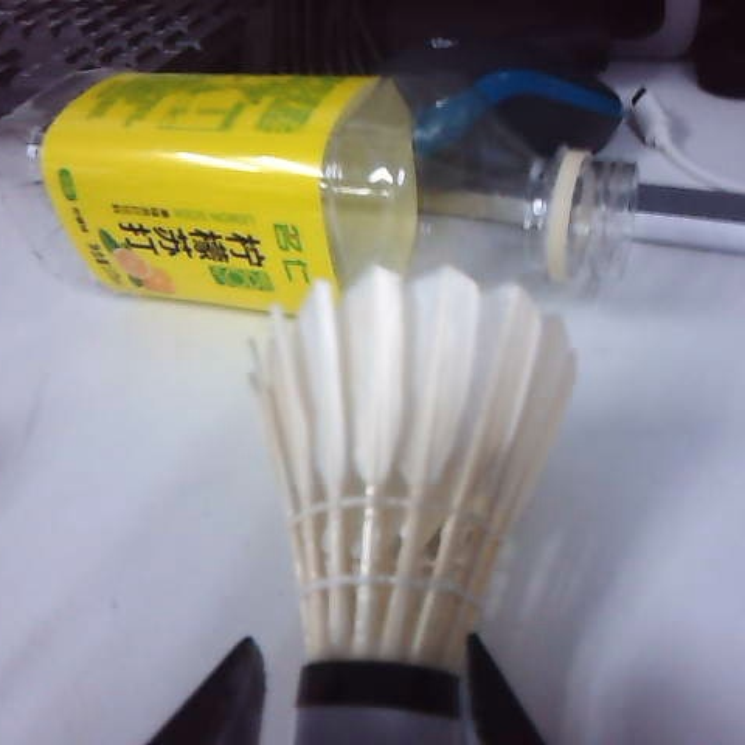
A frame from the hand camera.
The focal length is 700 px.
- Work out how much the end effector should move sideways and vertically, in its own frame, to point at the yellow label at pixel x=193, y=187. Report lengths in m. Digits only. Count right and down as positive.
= (-0.052, -0.029)
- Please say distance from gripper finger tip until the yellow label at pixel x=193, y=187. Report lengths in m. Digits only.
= 0.124
